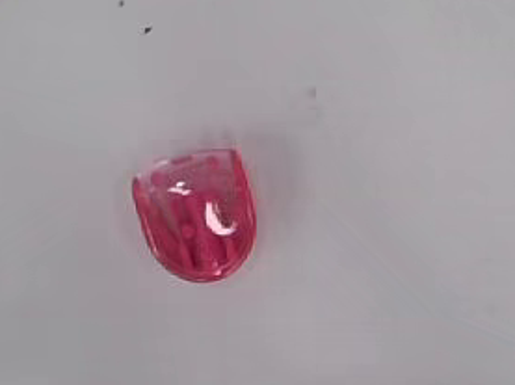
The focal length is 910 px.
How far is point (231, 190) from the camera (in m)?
0.28
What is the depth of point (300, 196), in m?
0.30
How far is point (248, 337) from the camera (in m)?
0.31
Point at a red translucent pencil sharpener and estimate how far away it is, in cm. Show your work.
Pixel: (194, 203)
Endpoints: (182, 157), (213, 280)
Size in the image = √((213 − 182)² + (280 − 157)²) = 127 px
Actual size ≈ 4.0 cm
Distance = focal length × actual size / size in the image = 910 × 4.0 / 127 = 28.7 cm
